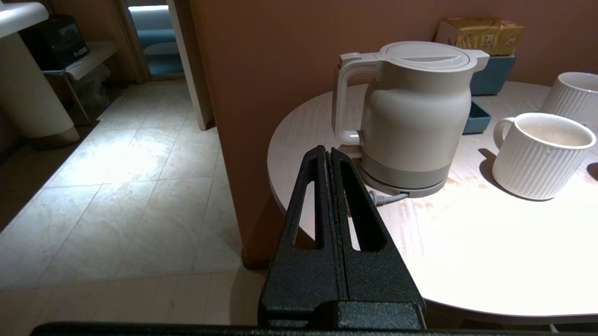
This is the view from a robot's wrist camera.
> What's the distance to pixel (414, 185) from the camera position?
Approx. 434 mm.
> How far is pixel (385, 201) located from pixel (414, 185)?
Approx. 47 mm.
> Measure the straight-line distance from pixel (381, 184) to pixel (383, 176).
Approx. 16 mm.
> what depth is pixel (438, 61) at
Approx. 375 mm.
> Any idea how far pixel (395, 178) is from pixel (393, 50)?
Approx. 174 mm.
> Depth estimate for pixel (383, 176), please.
Approx. 439 mm.
